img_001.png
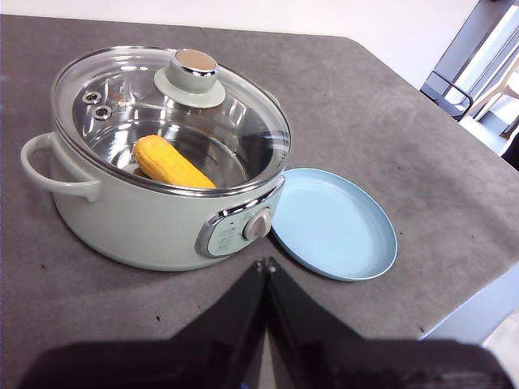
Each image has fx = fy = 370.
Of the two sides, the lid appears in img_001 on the left.
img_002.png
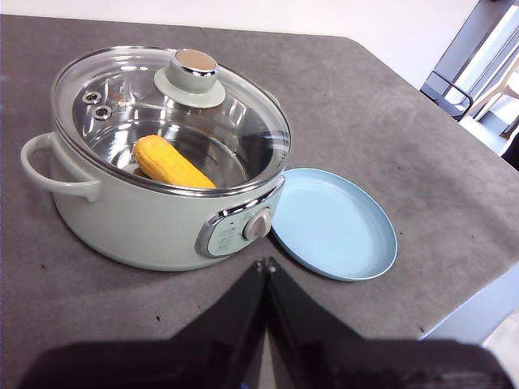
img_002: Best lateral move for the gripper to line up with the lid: left.
